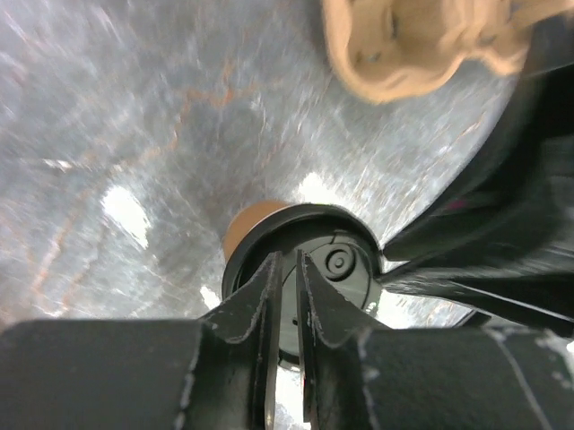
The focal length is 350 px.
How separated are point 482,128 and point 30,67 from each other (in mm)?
337

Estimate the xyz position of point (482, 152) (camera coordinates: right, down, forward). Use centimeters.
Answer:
(6.7, -2.3, 12.4)

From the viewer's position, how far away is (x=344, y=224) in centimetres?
17.2

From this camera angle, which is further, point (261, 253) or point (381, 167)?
point (381, 167)

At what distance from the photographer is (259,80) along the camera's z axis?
0.24 m

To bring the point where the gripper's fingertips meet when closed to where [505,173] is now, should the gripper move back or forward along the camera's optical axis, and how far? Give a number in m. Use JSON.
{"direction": "back", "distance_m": 0.034}

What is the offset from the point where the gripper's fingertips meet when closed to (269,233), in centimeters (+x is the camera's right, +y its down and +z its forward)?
(-0.9, -1.1, 1.3)

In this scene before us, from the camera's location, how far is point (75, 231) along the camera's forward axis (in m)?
0.23

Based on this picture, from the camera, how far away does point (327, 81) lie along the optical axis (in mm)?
256

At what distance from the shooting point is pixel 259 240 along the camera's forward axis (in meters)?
0.16

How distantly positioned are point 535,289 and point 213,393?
127 mm

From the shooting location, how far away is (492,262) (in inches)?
4.29

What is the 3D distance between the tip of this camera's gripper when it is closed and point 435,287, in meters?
0.07

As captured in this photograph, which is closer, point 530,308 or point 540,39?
point 540,39

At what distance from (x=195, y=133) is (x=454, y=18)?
188mm

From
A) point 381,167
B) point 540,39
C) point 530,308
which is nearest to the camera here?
point 540,39

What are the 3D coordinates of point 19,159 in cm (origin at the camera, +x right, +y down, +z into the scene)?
(-16.3, -3.4, 20.7)

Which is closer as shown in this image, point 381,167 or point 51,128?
point 51,128

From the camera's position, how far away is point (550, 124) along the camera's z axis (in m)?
0.10

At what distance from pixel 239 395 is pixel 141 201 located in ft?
0.65

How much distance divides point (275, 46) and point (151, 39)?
8.0cm

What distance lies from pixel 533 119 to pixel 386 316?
0.26 m

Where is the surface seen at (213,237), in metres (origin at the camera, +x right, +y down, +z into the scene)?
(-0.057, 0.016, 0.255)

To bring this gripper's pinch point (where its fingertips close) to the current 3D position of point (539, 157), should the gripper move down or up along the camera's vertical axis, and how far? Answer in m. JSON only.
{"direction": "up", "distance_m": 0.037}

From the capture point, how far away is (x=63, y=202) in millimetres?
220

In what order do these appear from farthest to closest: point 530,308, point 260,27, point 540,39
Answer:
point 260,27 → point 530,308 → point 540,39

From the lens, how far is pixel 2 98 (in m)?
0.20
